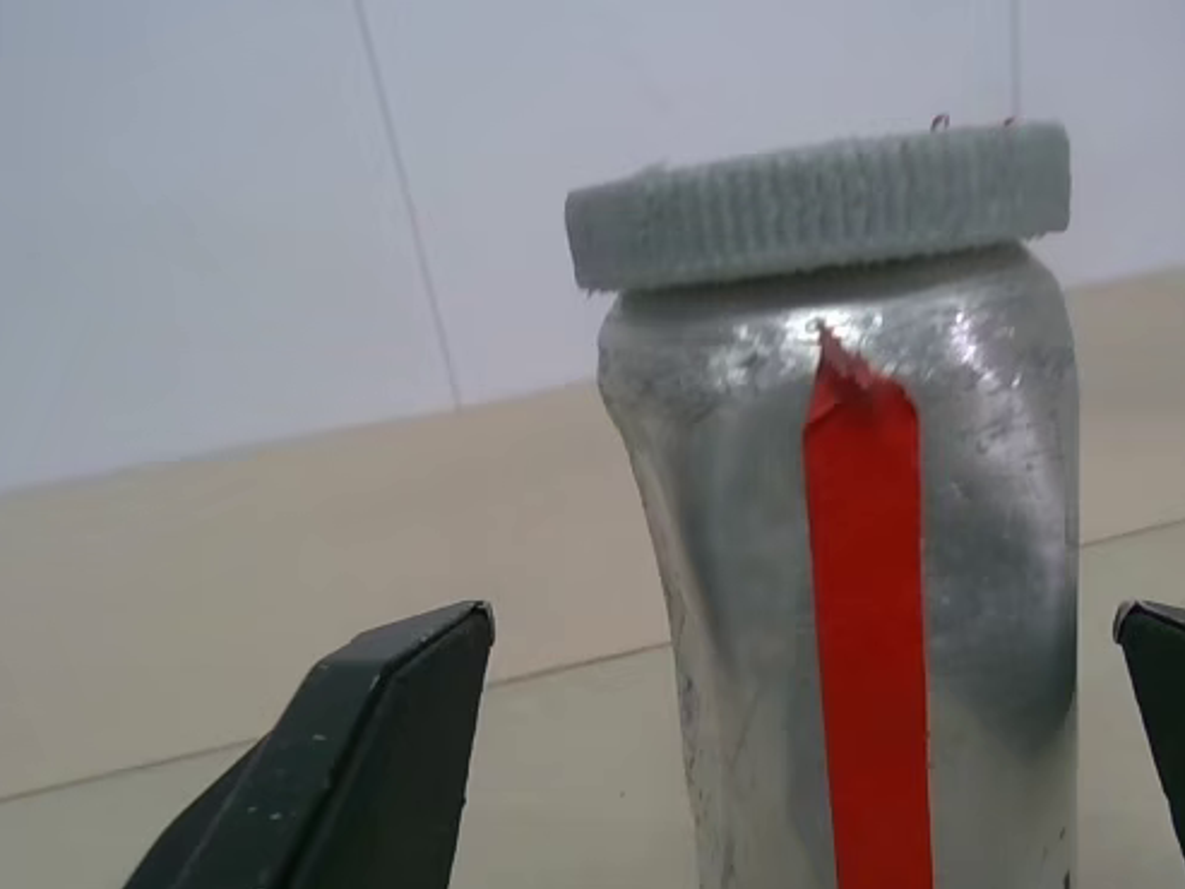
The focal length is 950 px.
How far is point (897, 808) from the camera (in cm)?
9.0
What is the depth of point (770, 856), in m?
0.100
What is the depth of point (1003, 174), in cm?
7.9
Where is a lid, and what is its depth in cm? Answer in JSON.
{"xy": [818, 205], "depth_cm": 7.7}
